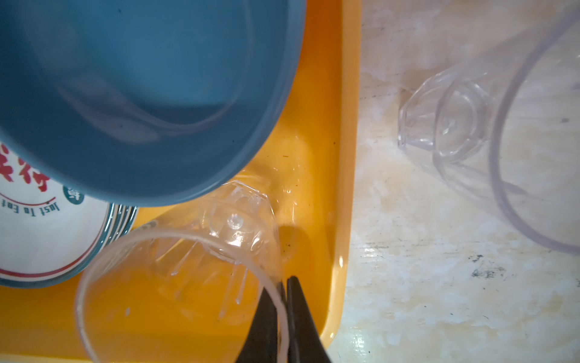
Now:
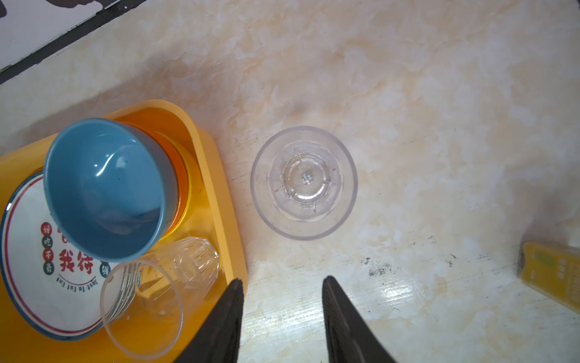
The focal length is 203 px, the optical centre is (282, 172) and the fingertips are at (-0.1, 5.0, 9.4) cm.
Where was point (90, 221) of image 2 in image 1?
[42, 87]
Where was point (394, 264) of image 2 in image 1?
[510, 269]
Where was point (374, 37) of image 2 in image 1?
out of view
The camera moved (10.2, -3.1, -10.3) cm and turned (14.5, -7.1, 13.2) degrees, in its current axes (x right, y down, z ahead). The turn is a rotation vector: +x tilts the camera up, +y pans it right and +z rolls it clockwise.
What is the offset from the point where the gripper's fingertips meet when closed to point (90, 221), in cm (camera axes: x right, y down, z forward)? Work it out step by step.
Same point in image 1: (42, 87)
Lens distortion: small, but non-square pixels can throw off triangulation
Depth by eye ~ 19.5 cm
Right of the camera ~ -18.4 cm
Down from the camera ~ 4.4 cm
From the fingertips = (right, down, depth) - fingertips = (-18.4, 4.4, 19.5) - (-0.1, 5.0, 9.4) = (-18.3, -0.6, 10.1) cm
Between the fingers? no
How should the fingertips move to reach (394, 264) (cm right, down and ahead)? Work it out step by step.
Same point in image 1: (510, 269)
Lens distortion: small
Without the rotation = (510, 269) rotated by (-14.5, 7.1, -13.2) degrees = (652, 287)
Parallax in x = 652 - 394 = 258 px
Pixels from centre = 652 - 282 = 370 px
Depth = (focal length * move right - pixels from centre * move ahead) / parallax = (203 * 10.2 - 370 * (-10.3)) / 258 = (2070.6 - (-3811)) / 258 = 5881.6 / 258 = 22.8 cm
Right of the camera ~ 12.6 cm
Down from the camera ~ 9.6 cm
From the fingertips = (right, down, depth) - fingertips = (12.6, 9.6, 22.8) - (-0.1, 5.0, 9.4) = (12.7, 4.6, 13.4) cm
Between the fingers? no
